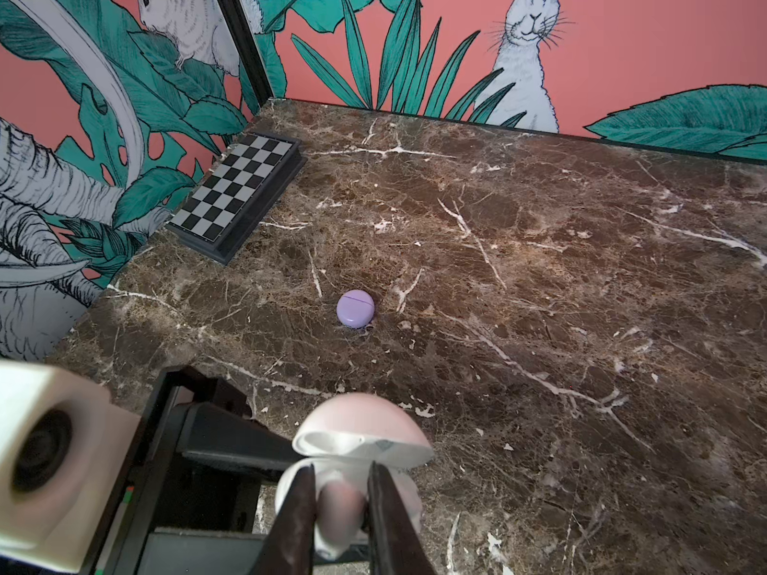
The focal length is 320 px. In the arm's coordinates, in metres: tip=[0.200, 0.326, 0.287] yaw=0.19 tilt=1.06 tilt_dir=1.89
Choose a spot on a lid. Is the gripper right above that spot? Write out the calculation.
Lid: at (357, 426)
Spot straight below the gripper: (398, 508)
Offset right in the image ~ 0.006 m, ignoring height (the point only appears left of the landing spot because of the viewpoint)
Offset up in the image ~ 0.016 m
Image right, in the arm's axes = (cos(yaw), sin(yaw)) = (cos(0.19), sin(0.19)) = (0.982, 0.189)
Image up, in the arm's axes = (-sin(yaw), cos(yaw)) = (-0.189, 0.982)
Move = offset right * image right + offset up * image up = 0.006 * (0.982, 0.189) + 0.016 * (-0.189, 0.982) = (0.003, 0.017) m
Goal = tip + move = (0.200, 0.326) + (0.003, 0.017) = (0.203, 0.343) m
Distance to move = sqrt(0.003**2 + 0.017**2) = 0.017 m
Lined up (within 0.02 m)? 0.017 < 0.02, so yes
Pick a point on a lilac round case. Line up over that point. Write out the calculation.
Lilac round case: at (357, 304)
Spot straight below the gripper: (398, 508)
Offset right in the image ~ -0.027 m
Offset up in the image ~ 0.210 m
Image right, in the arm's axes = (cos(yaw), sin(yaw)) = (cos(0.19), sin(0.19)) = (0.982, 0.189)
Image up, in the arm's axes = (-sin(yaw), cos(yaw)) = (-0.189, 0.982)
Move = offset right * image right + offset up * image up = -0.027 * (0.982, 0.189) + 0.210 * (-0.189, 0.982) = (-0.066, 0.201) m
Goal = tip + move = (0.200, 0.326) + (-0.066, 0.201) = (0.134, 0.527) m
Distance to move = sqrt((-0.066)**2 + 0.201**2) = 0.212 m
Lined up before moving (within 0.02 m)? 0.212 >= 0.02, so no
